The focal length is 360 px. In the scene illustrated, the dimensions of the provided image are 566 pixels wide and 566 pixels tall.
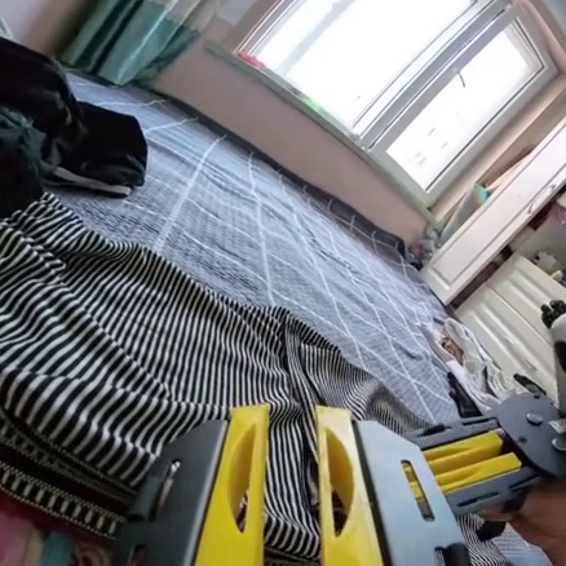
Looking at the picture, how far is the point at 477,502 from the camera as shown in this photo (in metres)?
0.15

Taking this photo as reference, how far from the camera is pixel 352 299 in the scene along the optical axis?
93.7cm

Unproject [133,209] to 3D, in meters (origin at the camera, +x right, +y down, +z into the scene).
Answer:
(-0.206, -0.113, 0.503)

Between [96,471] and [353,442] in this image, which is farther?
[96,471]

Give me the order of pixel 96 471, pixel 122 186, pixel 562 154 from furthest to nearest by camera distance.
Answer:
pixel 562 154 > pixel 122 186 > pixel 96 471

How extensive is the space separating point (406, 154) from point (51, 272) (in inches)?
99.28

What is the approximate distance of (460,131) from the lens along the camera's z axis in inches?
91.52

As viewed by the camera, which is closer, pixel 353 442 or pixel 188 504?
pixel 188 504

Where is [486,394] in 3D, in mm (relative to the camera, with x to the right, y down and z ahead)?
(497, 240, 771)

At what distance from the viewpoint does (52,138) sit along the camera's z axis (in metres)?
0.43

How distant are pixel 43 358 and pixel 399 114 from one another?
250.4 cm

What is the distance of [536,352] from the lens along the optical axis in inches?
54.47

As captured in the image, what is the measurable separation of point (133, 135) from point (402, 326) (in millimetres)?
860

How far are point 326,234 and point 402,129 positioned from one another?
1.31 meters

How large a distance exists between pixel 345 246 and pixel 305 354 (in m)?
1.18

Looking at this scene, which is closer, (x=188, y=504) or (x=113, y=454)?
(x=188, y=504)

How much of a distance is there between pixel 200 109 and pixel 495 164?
187.1 cm

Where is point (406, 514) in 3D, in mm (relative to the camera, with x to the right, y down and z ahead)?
(29, 51, 68)

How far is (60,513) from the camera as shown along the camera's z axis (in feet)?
0.39

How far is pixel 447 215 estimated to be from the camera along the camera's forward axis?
2356 mm

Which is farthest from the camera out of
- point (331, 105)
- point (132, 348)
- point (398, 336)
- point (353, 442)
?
point (331, 105)

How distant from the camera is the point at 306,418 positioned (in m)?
0.33

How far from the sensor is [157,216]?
1.741ft
